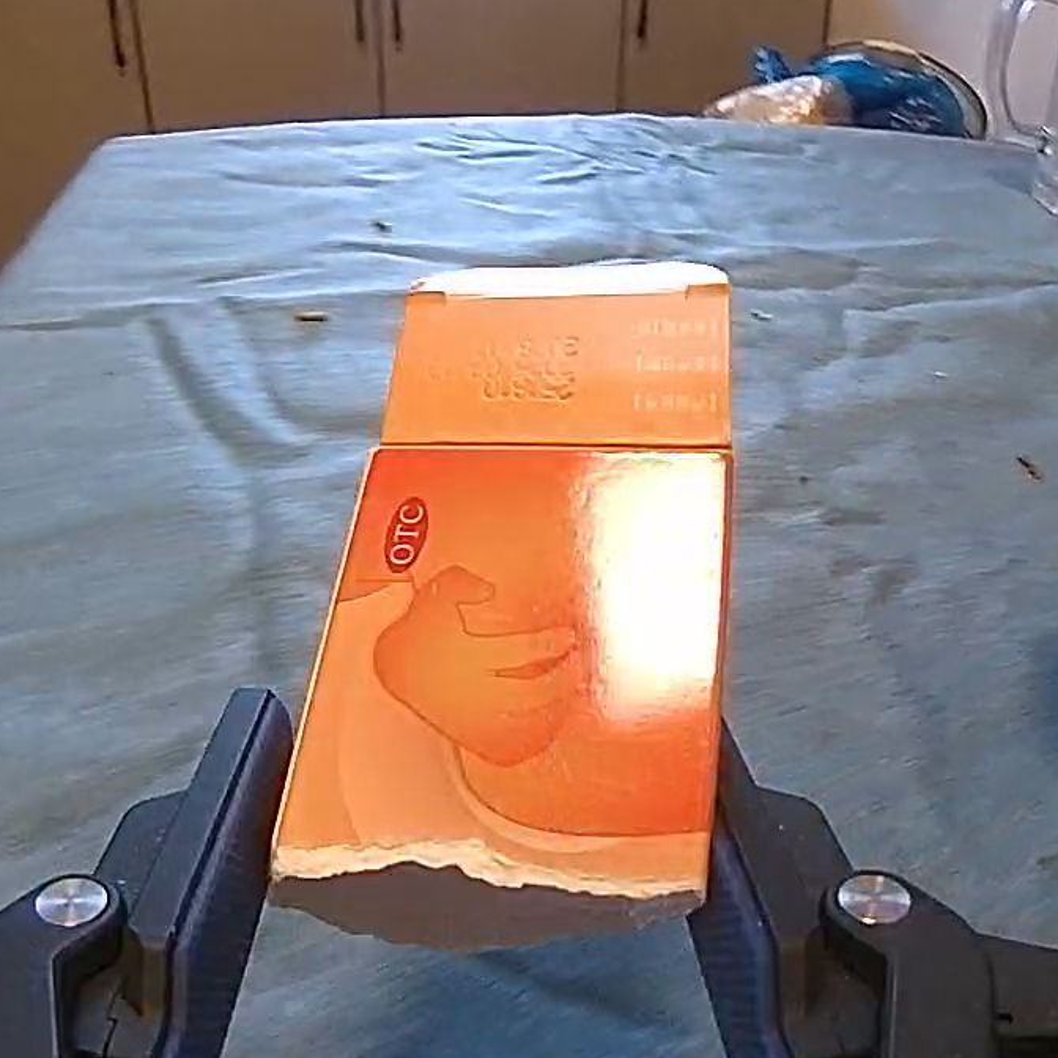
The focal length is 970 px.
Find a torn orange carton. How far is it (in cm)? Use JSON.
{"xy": [501, 767], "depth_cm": 9.8}
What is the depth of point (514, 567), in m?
0.11
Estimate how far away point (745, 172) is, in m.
0.49
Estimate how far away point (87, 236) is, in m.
0.43
